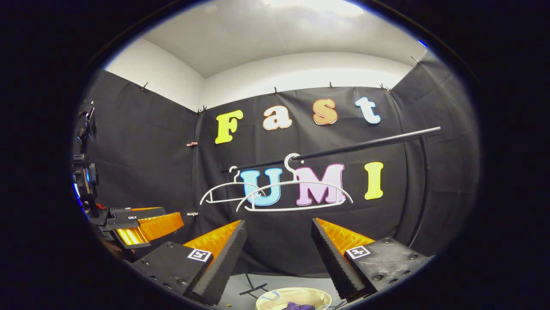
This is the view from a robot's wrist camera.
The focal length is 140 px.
**Where in the image can you see a black clothes rail?**
365,145

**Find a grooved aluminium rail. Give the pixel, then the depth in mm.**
I can't tell, because I don't see any grooved aluminium rail.

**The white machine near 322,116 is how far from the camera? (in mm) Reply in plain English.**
I don't see the white machine anywhere in the frame.

